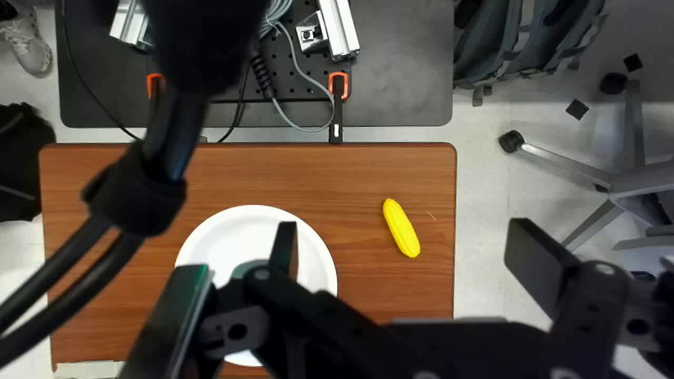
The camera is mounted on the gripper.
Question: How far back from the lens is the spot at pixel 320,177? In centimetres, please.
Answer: approximately 55.3 centimetres

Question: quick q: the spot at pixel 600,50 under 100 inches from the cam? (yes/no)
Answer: yes

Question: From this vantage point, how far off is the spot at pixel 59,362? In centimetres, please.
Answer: approximately 57.8 centimetres

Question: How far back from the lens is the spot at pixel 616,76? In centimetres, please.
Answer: approximately 124.6 centimetres

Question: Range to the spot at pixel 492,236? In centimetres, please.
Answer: approximately 129.1 centimetres

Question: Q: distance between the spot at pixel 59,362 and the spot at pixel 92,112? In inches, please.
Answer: approximately 15.0 inches

